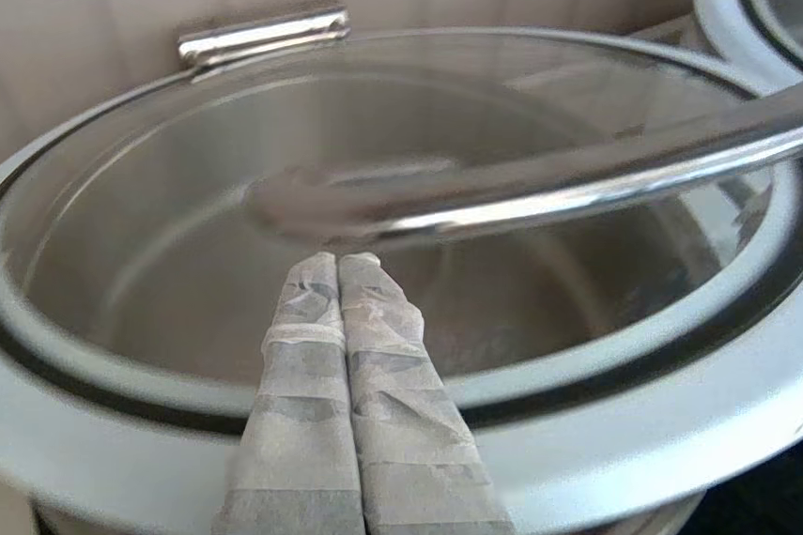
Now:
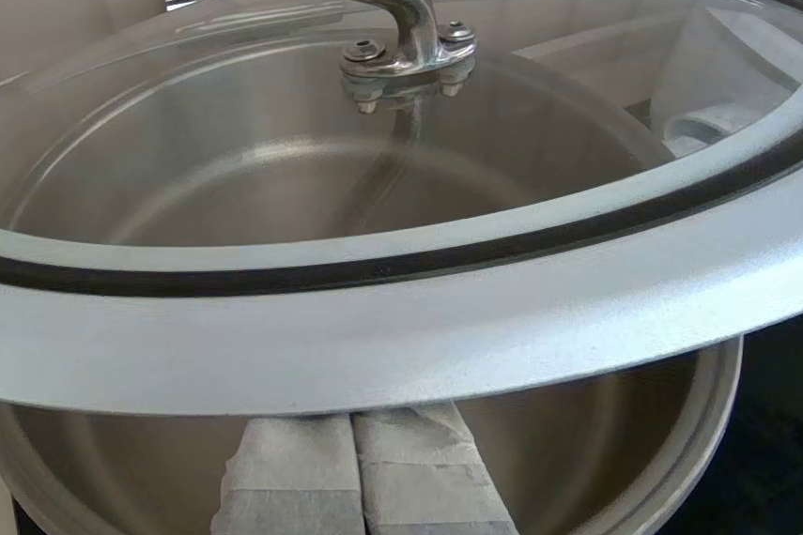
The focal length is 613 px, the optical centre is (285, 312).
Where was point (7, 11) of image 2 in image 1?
[28, 54]
